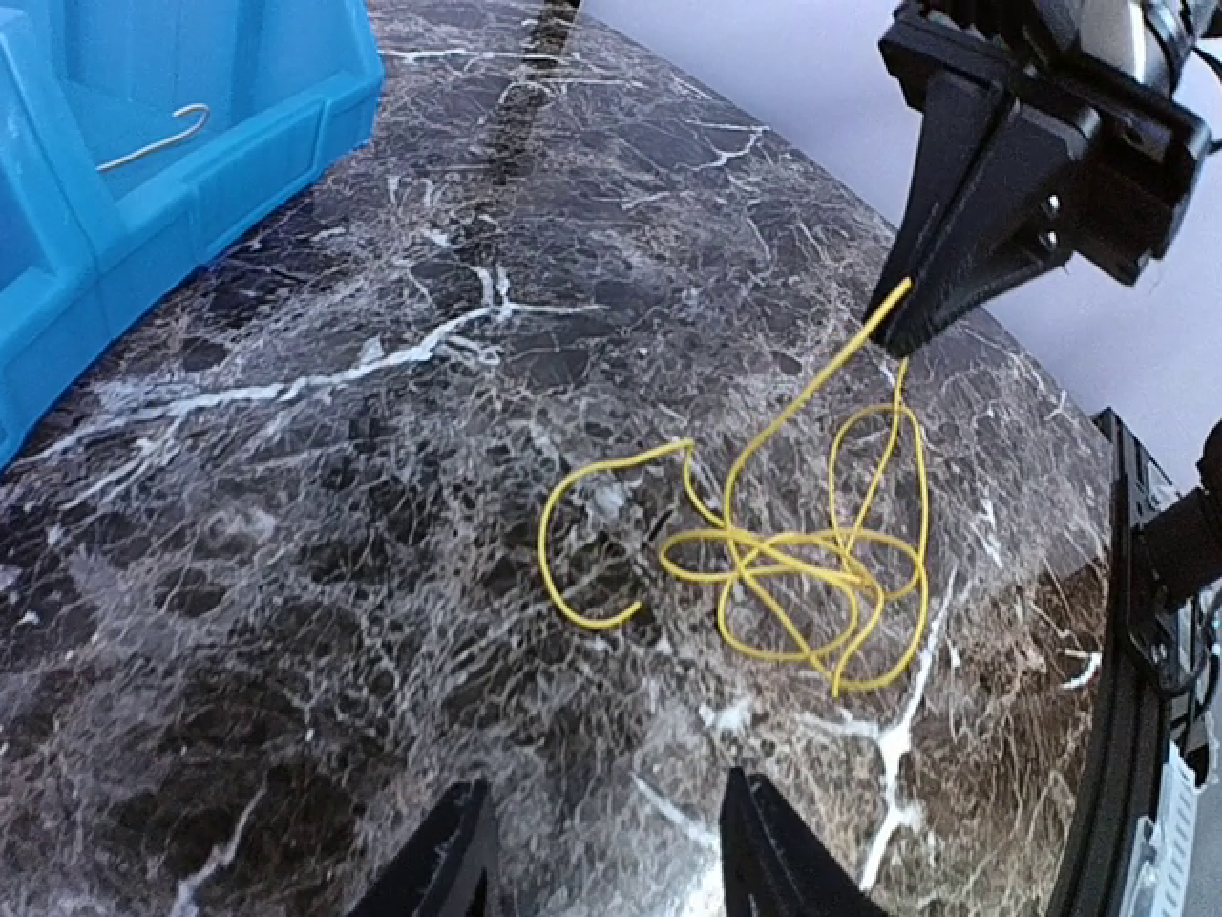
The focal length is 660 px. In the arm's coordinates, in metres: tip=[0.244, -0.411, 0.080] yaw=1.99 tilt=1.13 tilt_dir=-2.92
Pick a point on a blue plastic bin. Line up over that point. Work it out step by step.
Blue plastic bin: pixel (96, 71)
Spot straight below the gripper: (507, 842)
Error right in the picture ~ -0.265 m
Error up in the picture ~ 0.293 m
Picture right, in the arm's axes = (cos(yaw), sin(yaw)) = (cos(1.99), sin(1.99)) = (-0.407, 0.913)
Picture up, in the arm's axes = (-sin(yaw), cos(yaw)) = (-0.913, -0.407)
Move = error right * picture right + error up * picture up = -0.265 * (-0.407, 0.913) + 0.293 * (-0.913, -0.407) = (-0.160, -0.361) m
Goal = tip + move = (0.244, -0.411) + (-0.160, -0.361) = (0.084, -0.772) m
Distance to move = sqrt((-0.160)**2 + (-0.361)**2) = 0.395 m
Already lined up (within 0.02 m)? 0.395 >= 0.02, so no
